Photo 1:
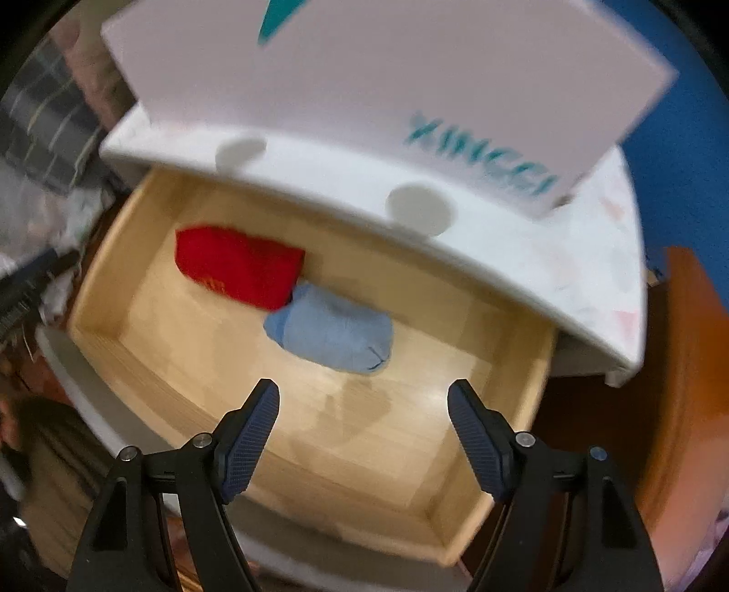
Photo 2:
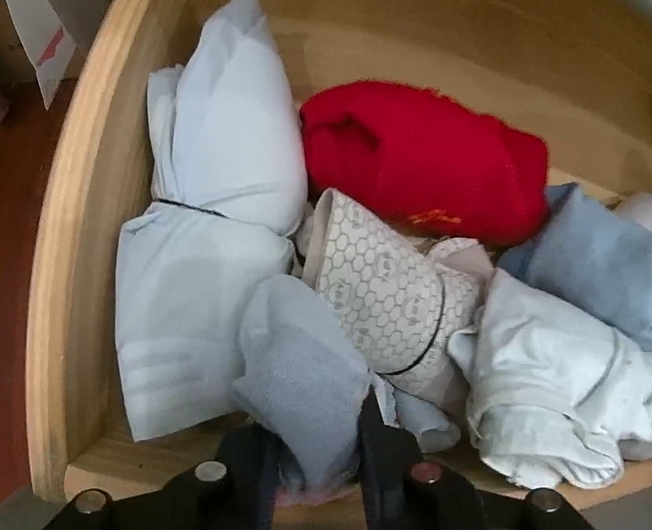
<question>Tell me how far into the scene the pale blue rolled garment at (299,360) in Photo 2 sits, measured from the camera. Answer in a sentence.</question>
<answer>It's roughly 9.9 cm from the lens.</answer>
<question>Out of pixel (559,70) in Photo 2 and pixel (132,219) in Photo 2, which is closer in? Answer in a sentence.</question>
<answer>The nearer one is pixel (132,219) in Photo 2.</answer>
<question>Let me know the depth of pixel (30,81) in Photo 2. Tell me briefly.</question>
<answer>Close to 46.0 cm.</answer>
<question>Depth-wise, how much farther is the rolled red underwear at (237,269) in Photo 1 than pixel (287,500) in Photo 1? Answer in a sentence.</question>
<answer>It's 5.9 cm farther away.</answer>
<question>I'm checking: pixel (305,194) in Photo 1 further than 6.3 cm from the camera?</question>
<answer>Yes.</answer>
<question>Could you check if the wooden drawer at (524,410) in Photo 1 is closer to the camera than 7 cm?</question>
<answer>No.</answer>
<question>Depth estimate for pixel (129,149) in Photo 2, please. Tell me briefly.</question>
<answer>Maybe 12.7 cm.</answer>
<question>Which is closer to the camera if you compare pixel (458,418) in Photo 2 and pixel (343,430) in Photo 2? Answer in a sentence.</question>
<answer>Pixel (343,430) in Photo 2 is the nearer one.</answer>
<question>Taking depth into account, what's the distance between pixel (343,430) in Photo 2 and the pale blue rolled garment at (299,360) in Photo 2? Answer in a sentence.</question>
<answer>It's about 2.1 cm.</answer>
